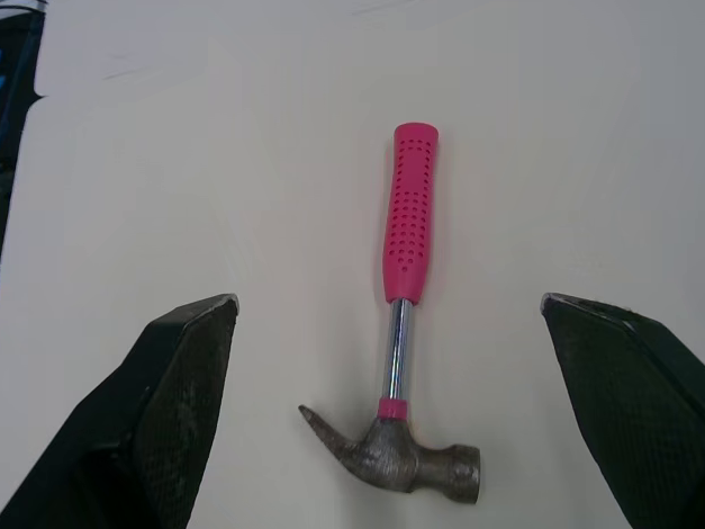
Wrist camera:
Estimate the camera's range to the spot at (341, 462). Reply in plain English.
The camera is 173 millimetres from the spot at (341, 462).
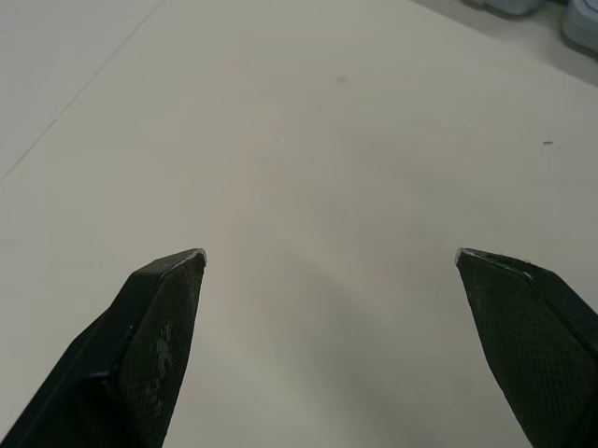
Estimate the camera's range to the spot at (159, 273). Reply in plain English.
The camera is 74 millimetres from the spot at (159, 273).
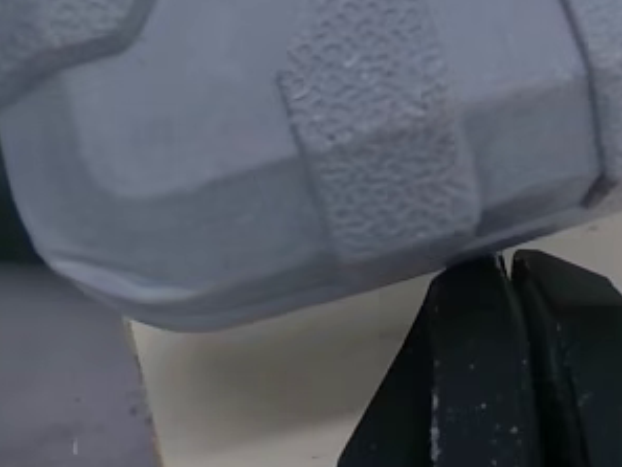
Estimate the camera's range to the spot at (461, 189). Reply in plain English.
The camera is 68 millimetres from the spot at (461, 189).
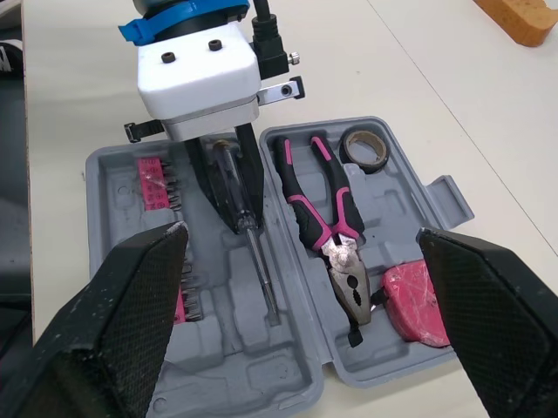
Estimate the camera's range to the spot at (459, 102). Reply in plain English.
The camera is 367 millimetres from the spot at (459, 102).
